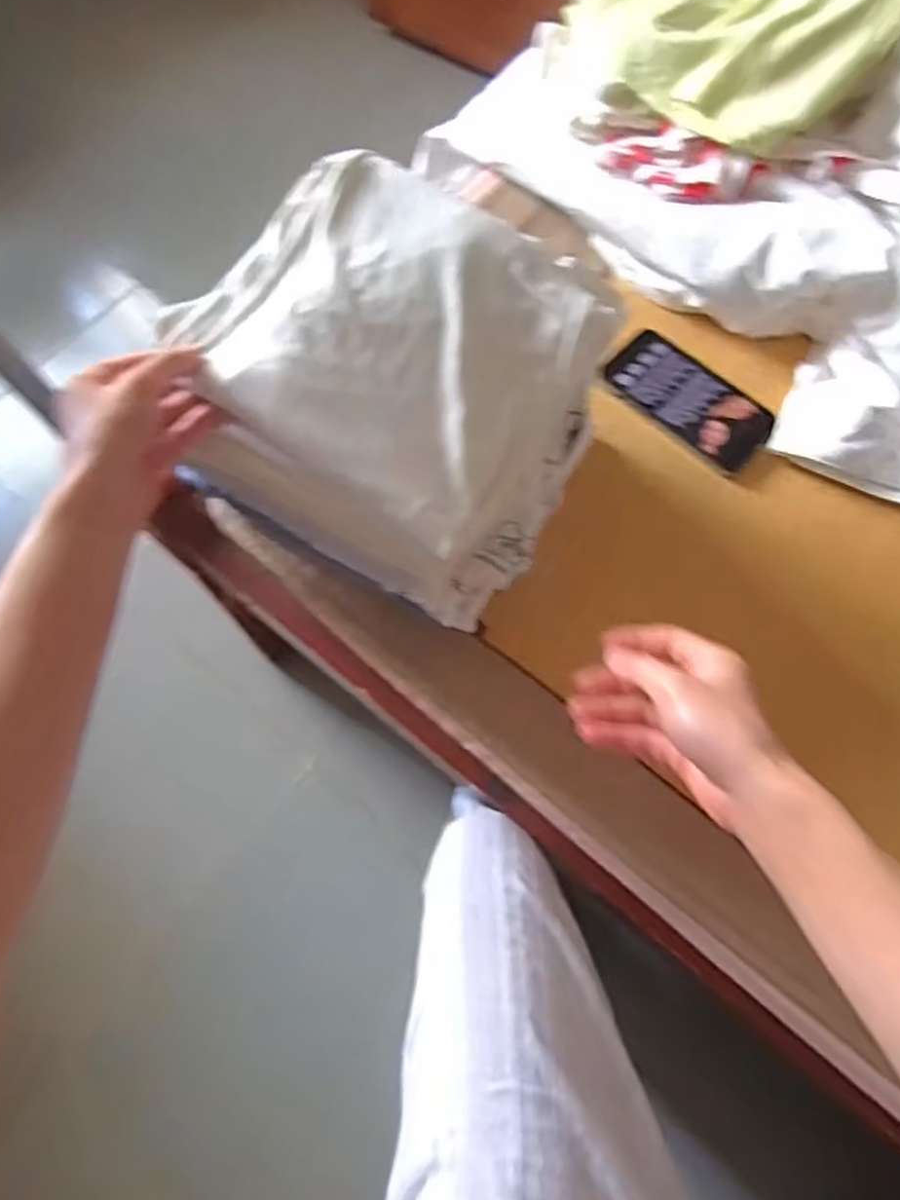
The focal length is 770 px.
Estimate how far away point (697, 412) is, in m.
0.655
